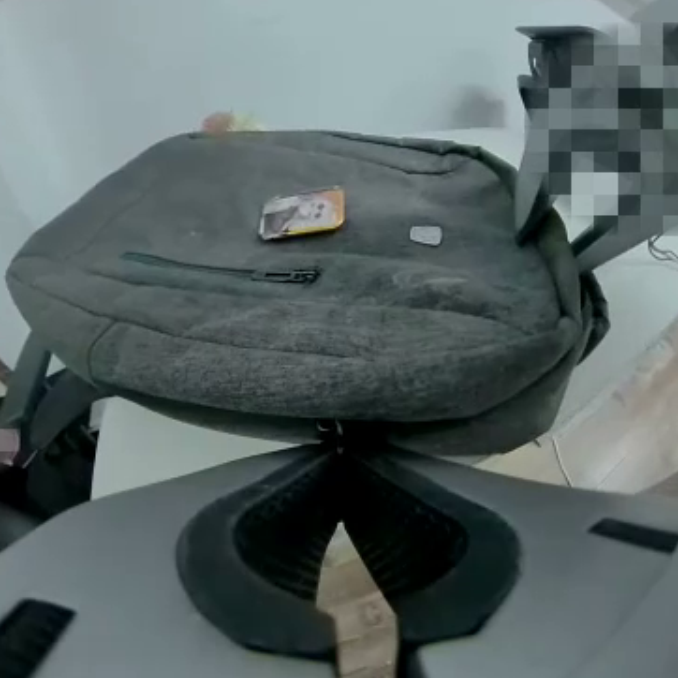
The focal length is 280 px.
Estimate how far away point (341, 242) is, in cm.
19.0
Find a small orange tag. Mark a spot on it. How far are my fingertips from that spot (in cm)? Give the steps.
Where the fingertips would meet: at (356, 434), depth ~ 11.0 cm
Small orange tag: at (300, 216), depth ~ 20.8 cm
Ahead = object depth - fingertip depth = 20.8 - 11.0 = 9.8 cm
Right of the fingertips ~ -3.6 cm
Down from the fingertips ~ -12.1 cm
Distance = sqrt(ahead**2 + right**2 + down**2) = sqrt(9.8**2 + (-3.6)**2 + (-12.1)**2) = 16.0 cm
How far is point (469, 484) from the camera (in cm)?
6.6
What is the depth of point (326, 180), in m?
0.244
